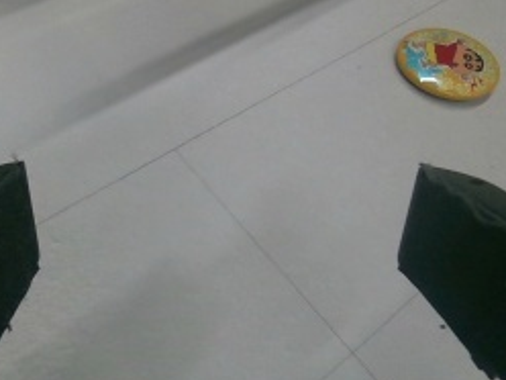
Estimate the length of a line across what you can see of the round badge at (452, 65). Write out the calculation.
Real span ≈ 4.3 cm
Endpoints: (398, 47), (496, 80)
Span in pixels = √((496 − 398)² + (80 − 47)²) = 103 px
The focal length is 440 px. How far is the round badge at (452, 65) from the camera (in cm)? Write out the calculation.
Depth = focal length × real span / span in pixels = 440 × 4.3 / 103 = 18.4 cm
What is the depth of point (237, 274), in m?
0.14
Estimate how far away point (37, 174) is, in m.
0.15
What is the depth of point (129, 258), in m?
0.14
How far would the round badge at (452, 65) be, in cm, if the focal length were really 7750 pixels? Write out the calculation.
Depth = focal length × real span / span in pixels = 7750 × 4.3 / 103 = 323.5 cm
